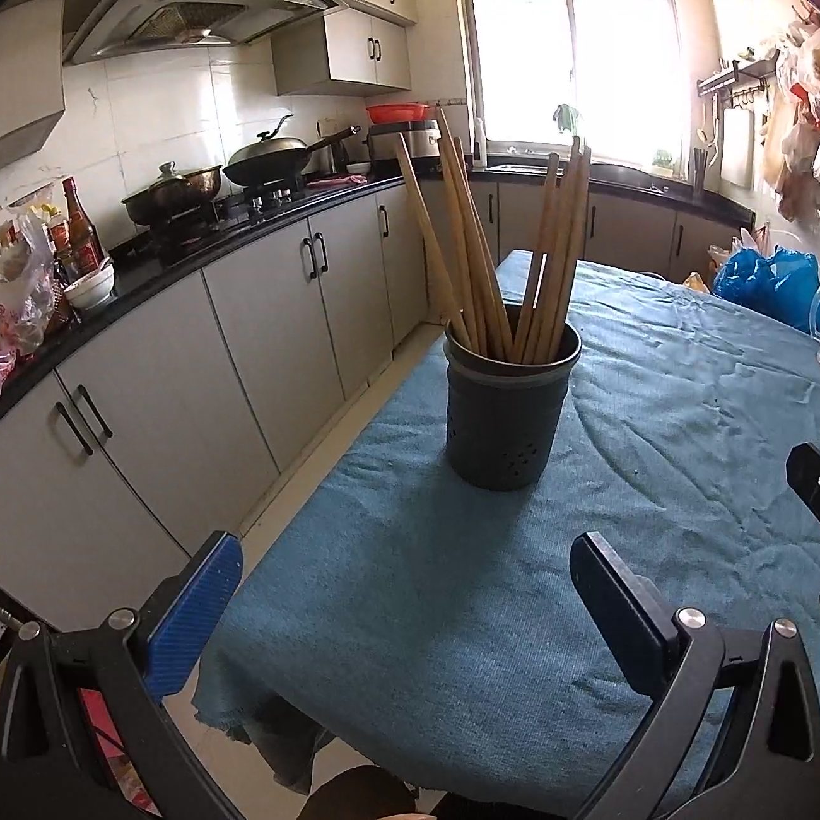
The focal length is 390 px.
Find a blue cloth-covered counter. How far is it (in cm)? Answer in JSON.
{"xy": [695, 404], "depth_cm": 30.6}
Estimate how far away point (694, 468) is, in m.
0.250
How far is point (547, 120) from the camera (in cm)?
149.8
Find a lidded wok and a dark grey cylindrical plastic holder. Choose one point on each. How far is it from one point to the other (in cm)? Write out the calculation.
Lidded wok: pixel (269, 155), depth ≈ 96.1 cm
Dark grey cylindrical plastic holder: pixel (506, 417), depth ≈ 21.3 cm
Offset in the image plane ≈ 97.7 cm
Depth offset = 96.1 - 21.3 = 74.8 cm
Straight-line distance = √(offset in the image plane² + depth offset²) = √(97.7² + 74.8²) = 123.0 cm
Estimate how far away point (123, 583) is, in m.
0.672
